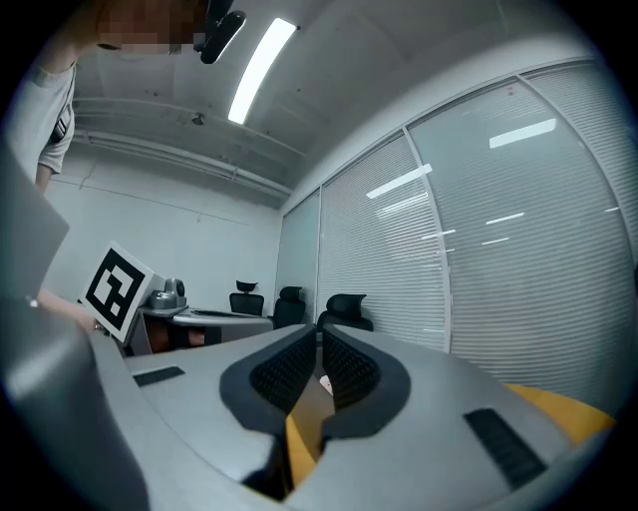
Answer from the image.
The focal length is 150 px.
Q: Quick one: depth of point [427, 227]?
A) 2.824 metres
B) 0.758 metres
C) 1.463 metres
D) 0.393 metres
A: B)
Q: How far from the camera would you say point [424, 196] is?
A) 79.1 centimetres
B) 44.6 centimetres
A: A)
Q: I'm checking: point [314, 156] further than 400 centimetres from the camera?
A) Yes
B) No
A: B)
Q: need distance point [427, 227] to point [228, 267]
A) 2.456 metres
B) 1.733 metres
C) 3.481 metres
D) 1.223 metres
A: A)
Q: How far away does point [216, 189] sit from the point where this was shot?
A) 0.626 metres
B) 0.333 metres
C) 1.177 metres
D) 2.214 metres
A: D)
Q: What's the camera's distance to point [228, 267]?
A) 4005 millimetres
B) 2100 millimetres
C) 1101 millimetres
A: B)
